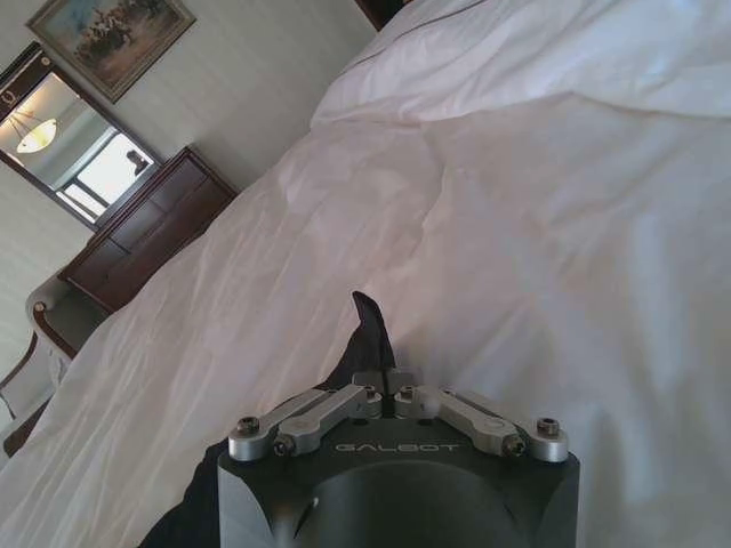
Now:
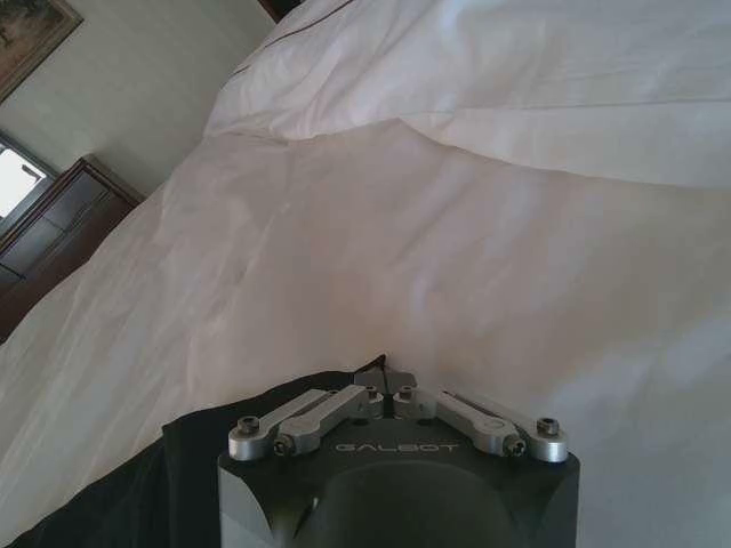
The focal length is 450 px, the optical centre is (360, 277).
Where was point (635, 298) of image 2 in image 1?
out of view
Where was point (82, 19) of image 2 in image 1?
[195, 20]
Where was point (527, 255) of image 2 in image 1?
out of view
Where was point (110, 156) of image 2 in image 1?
[210, 146]
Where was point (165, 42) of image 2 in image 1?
[265, 40]
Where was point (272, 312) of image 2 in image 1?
[477, 253]
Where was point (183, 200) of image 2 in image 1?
[314, 176]
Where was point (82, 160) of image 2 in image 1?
[186, 148]
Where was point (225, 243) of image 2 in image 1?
[382, 208]
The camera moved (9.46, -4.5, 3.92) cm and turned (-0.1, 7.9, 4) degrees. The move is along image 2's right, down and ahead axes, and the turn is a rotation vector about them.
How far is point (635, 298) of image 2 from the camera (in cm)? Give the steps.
Match in image 1: out of view, so can't triangulate
Estimated depth ≈ 15.2 cm
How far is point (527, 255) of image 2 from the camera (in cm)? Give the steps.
Match in image 1: out of view, so can't triangulate
Estimated depth ≈ 19.9 cm
